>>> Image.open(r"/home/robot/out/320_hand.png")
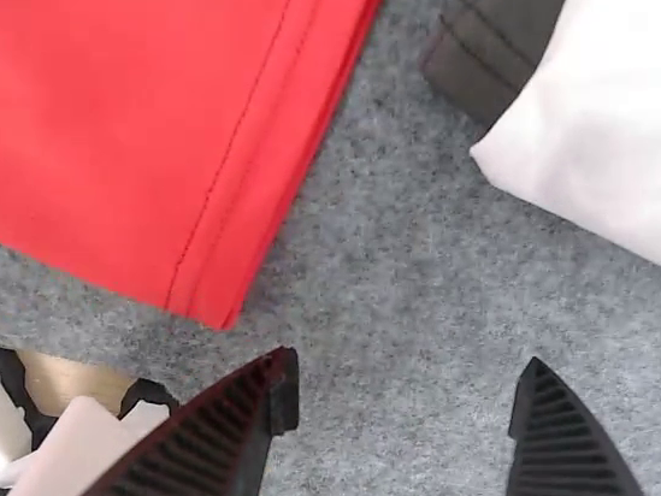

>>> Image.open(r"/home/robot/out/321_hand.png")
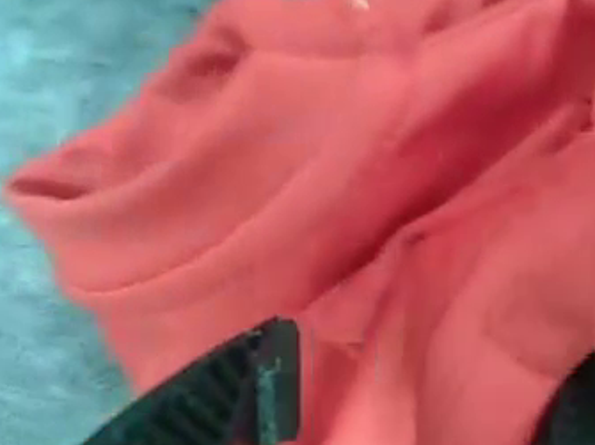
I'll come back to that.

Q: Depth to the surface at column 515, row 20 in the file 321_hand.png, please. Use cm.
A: 11.1 centimetres.
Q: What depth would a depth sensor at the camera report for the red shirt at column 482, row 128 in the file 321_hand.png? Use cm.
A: 11.8 centimetres.
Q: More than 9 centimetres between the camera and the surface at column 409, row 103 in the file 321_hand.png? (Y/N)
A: Y.
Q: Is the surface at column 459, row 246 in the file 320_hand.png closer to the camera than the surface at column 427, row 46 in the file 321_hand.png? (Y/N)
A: N.
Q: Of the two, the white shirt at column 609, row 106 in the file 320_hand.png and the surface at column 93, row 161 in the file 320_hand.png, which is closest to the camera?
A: The white shirt at column 609, row 106 in the file 320_hand.png.
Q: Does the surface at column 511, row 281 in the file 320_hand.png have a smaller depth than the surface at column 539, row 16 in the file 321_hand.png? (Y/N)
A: N.
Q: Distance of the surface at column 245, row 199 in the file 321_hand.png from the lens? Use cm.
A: 12.1 centimetres.
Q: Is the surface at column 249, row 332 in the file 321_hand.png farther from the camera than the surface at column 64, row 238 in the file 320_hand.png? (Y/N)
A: N.
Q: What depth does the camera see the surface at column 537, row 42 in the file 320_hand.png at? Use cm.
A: 12.1 centimetres.
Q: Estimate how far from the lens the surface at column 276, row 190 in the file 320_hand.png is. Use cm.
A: 15.3 centimetres.
